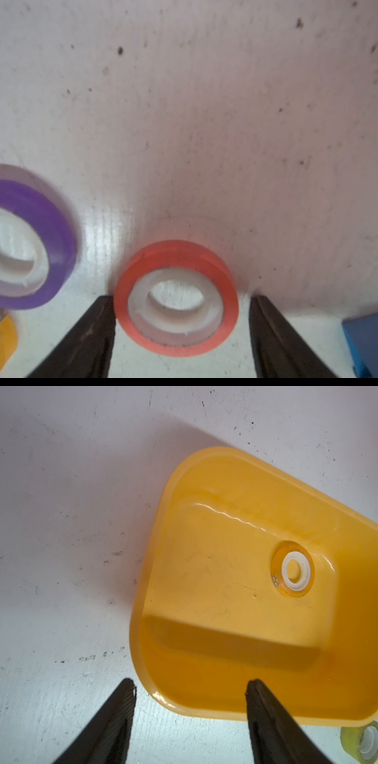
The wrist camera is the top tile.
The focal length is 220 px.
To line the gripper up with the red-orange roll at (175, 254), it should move 0 inches to the left and 1 inch up.
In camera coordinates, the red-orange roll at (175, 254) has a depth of 3 inches.
